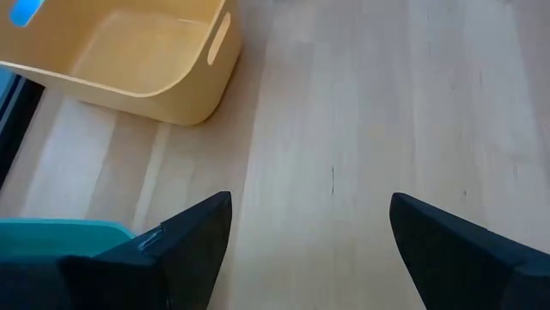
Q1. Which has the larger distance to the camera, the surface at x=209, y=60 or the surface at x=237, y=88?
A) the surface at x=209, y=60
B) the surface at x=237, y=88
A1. B)

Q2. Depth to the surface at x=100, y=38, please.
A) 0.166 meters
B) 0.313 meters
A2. B)

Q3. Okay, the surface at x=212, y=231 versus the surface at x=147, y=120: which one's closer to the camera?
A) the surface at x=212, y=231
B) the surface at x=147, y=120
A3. A)

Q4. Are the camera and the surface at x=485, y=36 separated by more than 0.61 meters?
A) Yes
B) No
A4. B)

